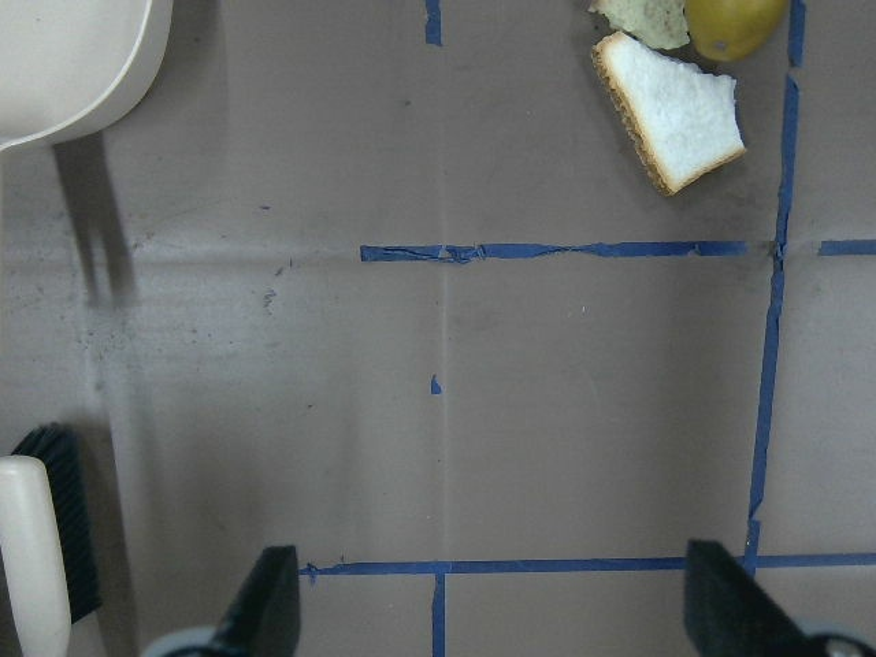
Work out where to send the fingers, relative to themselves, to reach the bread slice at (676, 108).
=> 139 millimeters to the right; 170 millimeters up; 269 millimeters forward
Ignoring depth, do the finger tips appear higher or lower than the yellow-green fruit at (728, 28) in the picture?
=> lower
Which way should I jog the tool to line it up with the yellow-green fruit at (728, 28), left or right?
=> right
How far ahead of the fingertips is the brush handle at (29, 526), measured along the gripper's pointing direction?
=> 248 millimeters
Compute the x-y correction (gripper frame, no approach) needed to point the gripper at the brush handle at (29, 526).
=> 285 millimeters to the left; 101 millimeters down
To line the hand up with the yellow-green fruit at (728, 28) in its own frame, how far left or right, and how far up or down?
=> 154 millimeters to the right; 207 millimeters up
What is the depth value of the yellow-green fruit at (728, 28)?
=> 367 millimeters
